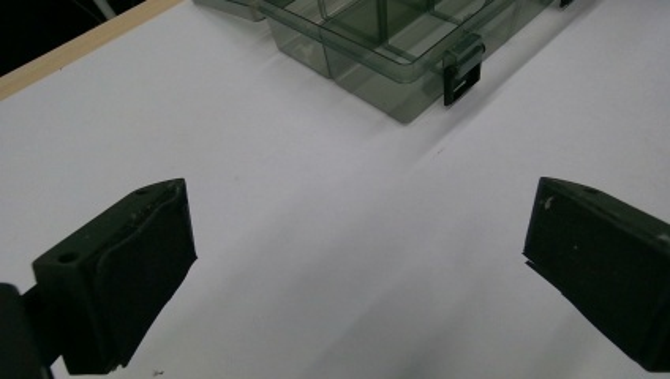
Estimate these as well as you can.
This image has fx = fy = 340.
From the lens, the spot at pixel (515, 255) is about 144 mm away.
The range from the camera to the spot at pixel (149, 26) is 314 mm.
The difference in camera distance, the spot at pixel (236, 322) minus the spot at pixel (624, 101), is -31 mm.
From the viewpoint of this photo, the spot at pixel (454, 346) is 129 mm away.
